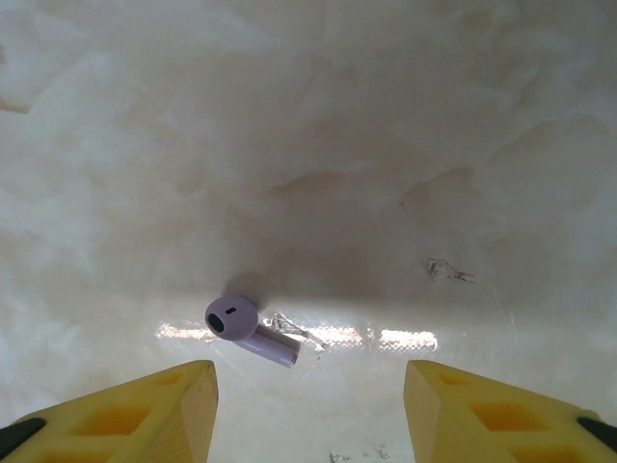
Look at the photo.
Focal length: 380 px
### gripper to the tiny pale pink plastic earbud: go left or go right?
left

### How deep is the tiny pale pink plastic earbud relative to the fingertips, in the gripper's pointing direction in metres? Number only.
0.022

